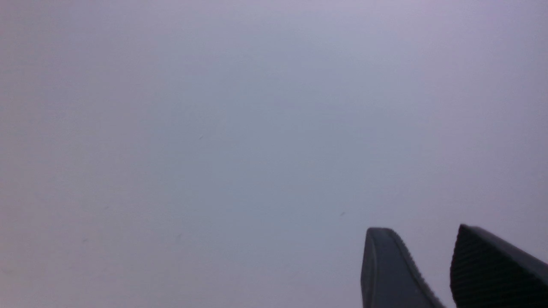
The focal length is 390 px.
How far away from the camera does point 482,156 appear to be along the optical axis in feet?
1.882

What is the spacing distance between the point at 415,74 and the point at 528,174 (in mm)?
224

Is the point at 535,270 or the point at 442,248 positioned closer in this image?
the point at 535,270

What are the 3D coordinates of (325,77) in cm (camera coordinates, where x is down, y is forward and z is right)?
(-12.0, 57.2, 7.3)

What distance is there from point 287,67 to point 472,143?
0.970ft

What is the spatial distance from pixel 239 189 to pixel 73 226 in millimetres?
236

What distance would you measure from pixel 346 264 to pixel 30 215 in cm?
45.4

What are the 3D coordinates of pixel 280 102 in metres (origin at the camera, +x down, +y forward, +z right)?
(-0.084, 0.569, 0.006)

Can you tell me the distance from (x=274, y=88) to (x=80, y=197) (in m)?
0.317

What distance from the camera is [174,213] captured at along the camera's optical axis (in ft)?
1.820

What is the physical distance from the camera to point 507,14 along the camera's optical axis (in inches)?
22.84

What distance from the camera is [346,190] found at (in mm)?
570

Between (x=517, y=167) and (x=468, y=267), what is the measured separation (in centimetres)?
55.6

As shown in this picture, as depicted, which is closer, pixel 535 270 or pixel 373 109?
pixel 535 270

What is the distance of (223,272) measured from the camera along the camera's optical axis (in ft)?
1.827

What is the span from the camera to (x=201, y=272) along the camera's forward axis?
55.5 centimetres

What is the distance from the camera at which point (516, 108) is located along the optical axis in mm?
577

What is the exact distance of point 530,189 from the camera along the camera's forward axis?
57.6cm

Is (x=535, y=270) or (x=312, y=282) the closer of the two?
(x=535, y=270)

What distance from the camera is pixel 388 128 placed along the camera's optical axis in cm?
57.3

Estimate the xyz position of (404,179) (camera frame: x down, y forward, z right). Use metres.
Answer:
(0.031, 0.571, 0.190)
